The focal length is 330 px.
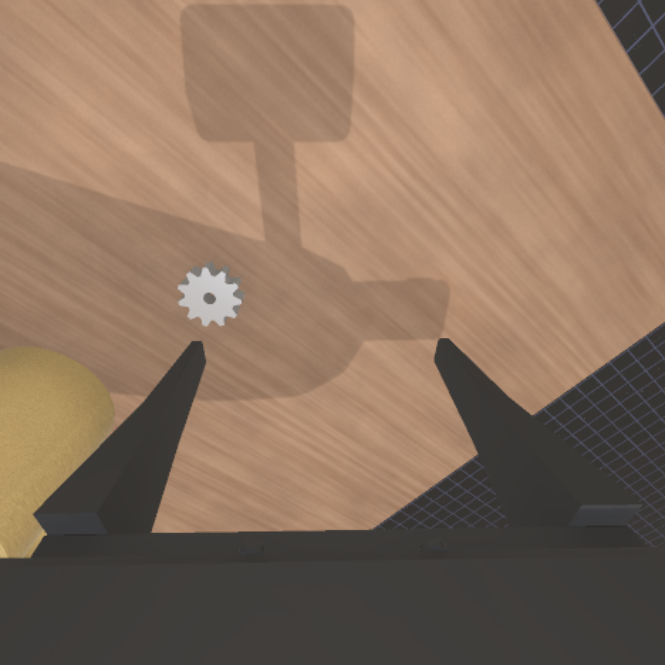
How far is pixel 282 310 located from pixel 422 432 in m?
0.129

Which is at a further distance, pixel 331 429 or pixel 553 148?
pixel 331 429

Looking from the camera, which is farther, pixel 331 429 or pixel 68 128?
pixel 331 429

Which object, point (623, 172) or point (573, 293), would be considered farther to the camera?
point (573, 293)

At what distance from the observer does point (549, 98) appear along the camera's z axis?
0.149 meters

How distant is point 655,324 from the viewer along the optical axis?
0.690ft

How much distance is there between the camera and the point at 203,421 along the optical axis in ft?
0.697

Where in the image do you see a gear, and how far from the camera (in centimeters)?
(208, 301), 16.6 centimeters

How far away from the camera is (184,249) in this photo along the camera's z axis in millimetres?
161

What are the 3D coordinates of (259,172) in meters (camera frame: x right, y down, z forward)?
(-0.034, -0.074, 0.149)

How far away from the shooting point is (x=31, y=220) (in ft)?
0.482

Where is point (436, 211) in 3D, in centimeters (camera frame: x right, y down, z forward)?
(5.0, -6.0, 16.6)

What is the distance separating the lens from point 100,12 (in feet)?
0.381

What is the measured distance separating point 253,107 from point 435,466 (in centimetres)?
24.8

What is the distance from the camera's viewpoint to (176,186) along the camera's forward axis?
0.147 meters

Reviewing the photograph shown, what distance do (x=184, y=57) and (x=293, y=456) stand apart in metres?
0.227

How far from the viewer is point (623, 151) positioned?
0.533 feet

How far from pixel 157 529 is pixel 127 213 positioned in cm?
23.9
